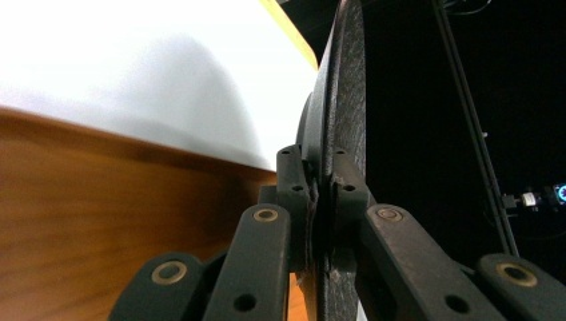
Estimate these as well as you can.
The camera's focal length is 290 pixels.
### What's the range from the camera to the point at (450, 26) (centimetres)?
around 133.4 centimetres

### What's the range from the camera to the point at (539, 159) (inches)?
around 43.1 inches

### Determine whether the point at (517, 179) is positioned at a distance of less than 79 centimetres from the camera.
no

